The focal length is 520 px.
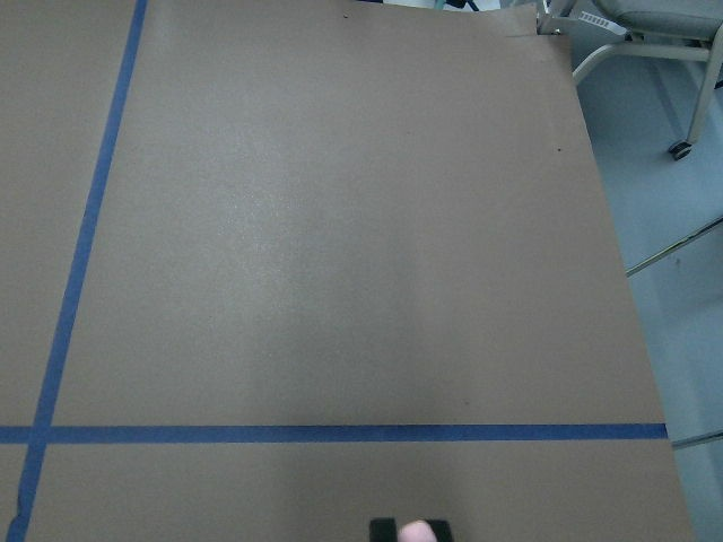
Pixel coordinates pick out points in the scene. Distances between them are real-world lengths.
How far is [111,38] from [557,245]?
15.99 inches

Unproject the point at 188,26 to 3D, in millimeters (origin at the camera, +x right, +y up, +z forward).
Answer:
(-153, 213, 458)

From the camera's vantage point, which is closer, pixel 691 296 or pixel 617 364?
pixel 617 364

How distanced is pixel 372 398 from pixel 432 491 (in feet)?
0.218

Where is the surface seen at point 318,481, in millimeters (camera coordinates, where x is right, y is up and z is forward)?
(-27, -127, 312)

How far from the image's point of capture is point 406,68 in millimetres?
470

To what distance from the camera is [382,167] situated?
0.419 metres

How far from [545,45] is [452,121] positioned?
0.476 feet

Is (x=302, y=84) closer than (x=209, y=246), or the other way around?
(x=209, y=246)

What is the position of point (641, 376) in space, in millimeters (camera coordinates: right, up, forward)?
(197, -76, 369)

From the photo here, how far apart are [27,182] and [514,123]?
1.272 feet

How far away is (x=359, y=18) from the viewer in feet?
1.612

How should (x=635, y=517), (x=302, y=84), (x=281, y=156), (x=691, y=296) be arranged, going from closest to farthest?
(x=635, y=517)
(x=281, y=156)
(x=302, y=84)
(x=691, y=296)

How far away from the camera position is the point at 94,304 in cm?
34.0

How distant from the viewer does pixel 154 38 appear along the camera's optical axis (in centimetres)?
44.6

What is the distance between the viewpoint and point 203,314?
13.68 inches

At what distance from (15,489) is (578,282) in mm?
390

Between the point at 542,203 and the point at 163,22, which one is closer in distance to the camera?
the point at 542,203

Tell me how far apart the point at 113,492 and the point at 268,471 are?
3.41 inches

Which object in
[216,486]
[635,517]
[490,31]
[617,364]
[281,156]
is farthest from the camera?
[490,31]

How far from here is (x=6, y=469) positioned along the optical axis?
0.293 metres

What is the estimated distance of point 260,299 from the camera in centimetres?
35.7

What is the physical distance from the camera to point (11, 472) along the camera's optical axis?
11.52 inches
